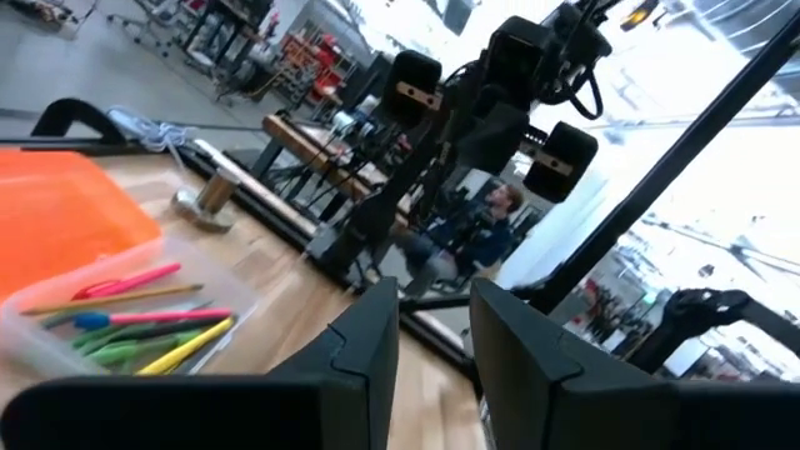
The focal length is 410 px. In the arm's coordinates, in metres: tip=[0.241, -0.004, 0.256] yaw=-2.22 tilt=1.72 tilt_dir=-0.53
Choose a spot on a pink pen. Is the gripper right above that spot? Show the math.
Pink pen: at (115, 286)
Where the gripper would land: below the image
Offset right in the image ~ -0.173 m
Offset up in the image ~ 0.261 m
Image right, in the arm's axes = (cos(yaw), sin(yaw)) = (cos(-2.22), sin(-2.22)) = (-0.605, -0.797)
Image up, in the arm's axes = (-sin(yaw), cos(yaw)) = (0.797, -0.605)
Move = offset right * image right + offset up * image up = -0.173 * (-0.605, -0.797) + 0.261 * (0.797, -0.605) = (0.313, -0.020) m
Goal = tip + move = (0.241, -0.004) + (0.313, -0.020) = (0.554, -0.024) m
Distance to move = sqrt(0.313**2 + (-0.020)**2) = 0.314 m
Lined up (within 0.02 m)? 0.314 >= 0.02, so no
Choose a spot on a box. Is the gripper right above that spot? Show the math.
Box: at (34, 344)
Where the gripper would land: below the image
Offset right in the image ~ -0.153 m
Offset up in the image ~ 0.152 m
Image right, in the arm's axes = (cos(yaw), sin(yaw)) = (cos(-2.22), sin(-2.22)) = (-0.605, -0.797)
Image up, in the arm's axes = (-sin(yaw), cos(yaw)) = (0.797, -0.605)
Move = offset right * image right + offset up * image up = -0.153 * (-0.605, -0.797) + 0.152 * (0.797, -0.605) = (0.214, 0.030) m
Goal = tip + move = (0.241, -0.004) + (0.214, 0.030) = (0.455, 0.026) m
Distance to move = sqrt(0.214**2 + 0.030**2) = 0.216 m
Lined up (within 0.02 m)? 0.216 >= 0.02, so no
